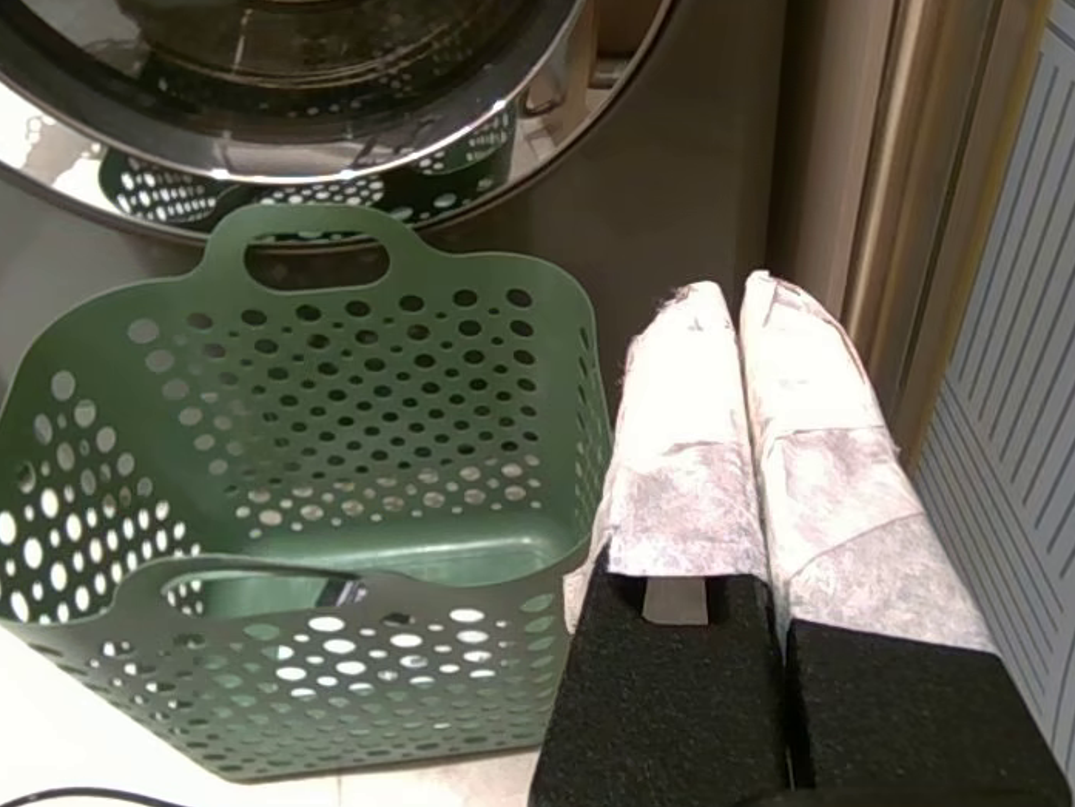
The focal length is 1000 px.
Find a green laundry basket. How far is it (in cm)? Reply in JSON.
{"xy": [279, 438], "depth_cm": 80.5}
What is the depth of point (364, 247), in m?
0.698
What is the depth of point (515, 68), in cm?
67.1
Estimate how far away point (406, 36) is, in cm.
65.0
